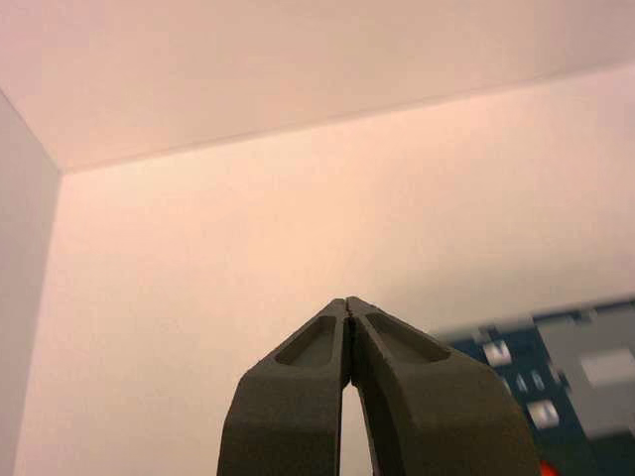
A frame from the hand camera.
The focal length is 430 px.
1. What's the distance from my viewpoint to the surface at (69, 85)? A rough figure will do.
~57 cm.
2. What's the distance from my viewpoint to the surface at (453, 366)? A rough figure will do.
~8 cm.
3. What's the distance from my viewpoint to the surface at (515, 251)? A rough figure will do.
~54 cm.
